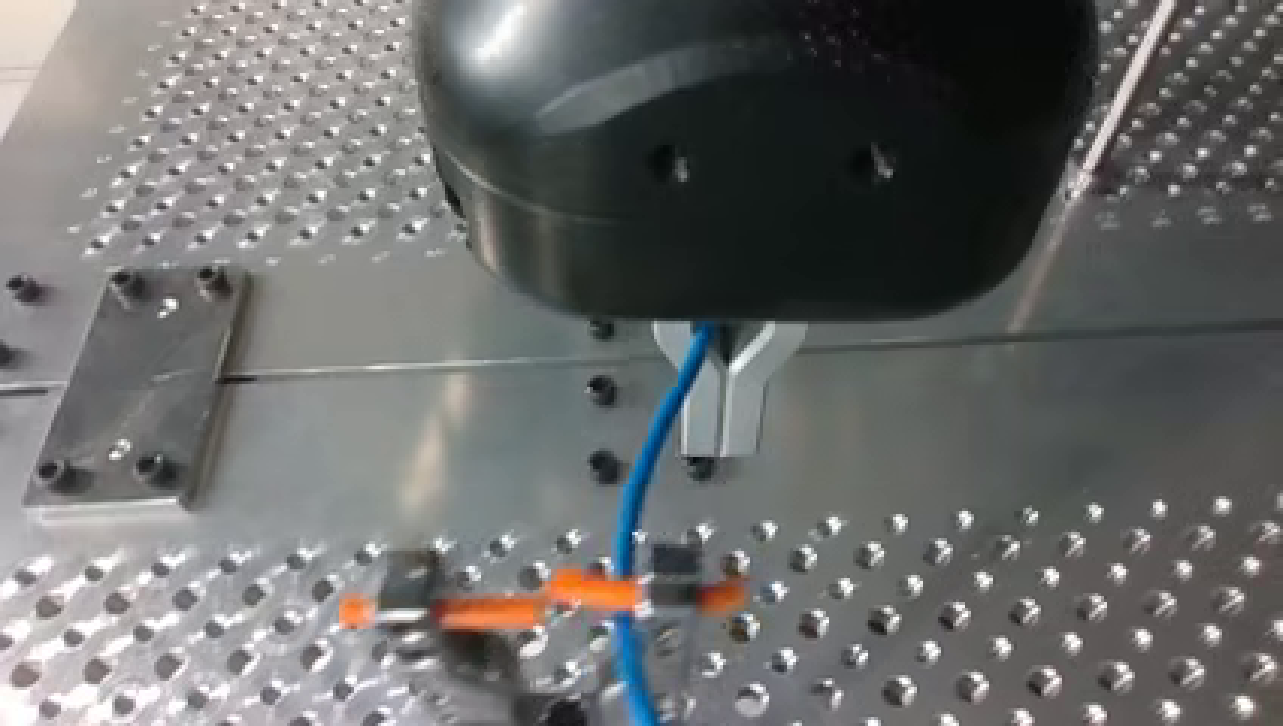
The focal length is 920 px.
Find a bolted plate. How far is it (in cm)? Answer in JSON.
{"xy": [137, 388], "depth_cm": 31.0}
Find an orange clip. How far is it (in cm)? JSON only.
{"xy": [500, 609], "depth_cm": 9.6}
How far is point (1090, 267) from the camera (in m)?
0.34
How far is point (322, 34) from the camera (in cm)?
43.6
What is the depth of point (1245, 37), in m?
0.42
